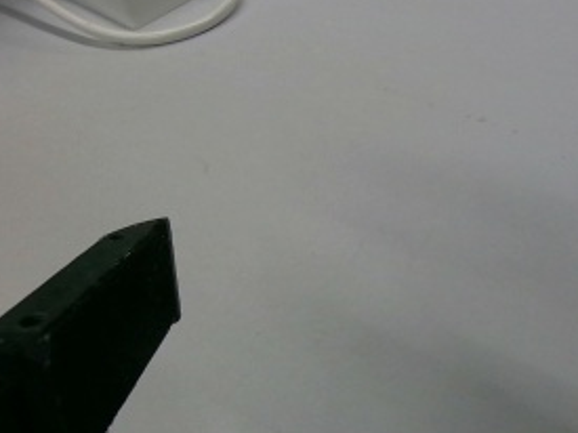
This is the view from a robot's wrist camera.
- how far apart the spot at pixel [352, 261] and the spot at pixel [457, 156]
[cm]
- 6.3 cm
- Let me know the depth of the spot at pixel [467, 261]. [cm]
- 14.5 cm
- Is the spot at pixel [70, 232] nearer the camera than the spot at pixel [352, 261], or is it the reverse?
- the spot at pixel [352, 261]
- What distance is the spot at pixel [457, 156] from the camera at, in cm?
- 17.4 cm
